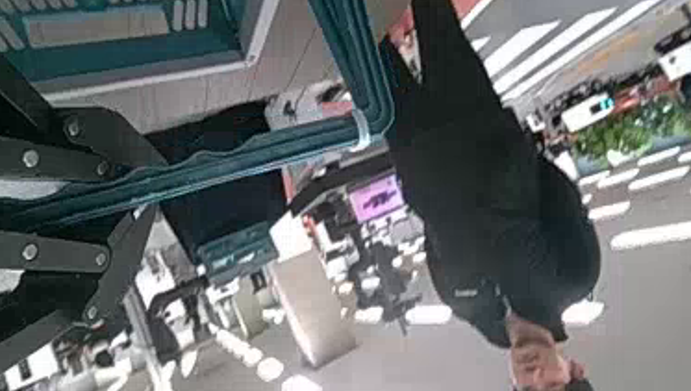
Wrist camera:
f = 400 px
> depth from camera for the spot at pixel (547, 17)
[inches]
130.6 inches
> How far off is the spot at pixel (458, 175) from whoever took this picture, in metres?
1.216 metres
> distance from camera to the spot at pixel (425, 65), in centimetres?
133.0 centimetres
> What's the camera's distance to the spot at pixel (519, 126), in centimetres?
124.0 centimetres
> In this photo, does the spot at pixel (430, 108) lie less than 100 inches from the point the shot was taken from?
Yes
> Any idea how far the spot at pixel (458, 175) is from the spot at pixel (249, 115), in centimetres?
167.4 centimetres
